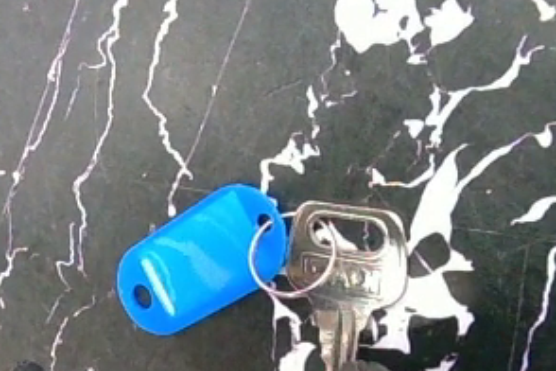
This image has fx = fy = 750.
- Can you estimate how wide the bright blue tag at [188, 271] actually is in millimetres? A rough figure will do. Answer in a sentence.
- The real width of the bright blue tag at [188, 271] is roughly 21mm.
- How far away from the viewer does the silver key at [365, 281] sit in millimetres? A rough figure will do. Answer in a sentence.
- Looking through the camera, the silver key at [365, 281] is about 147mm away.
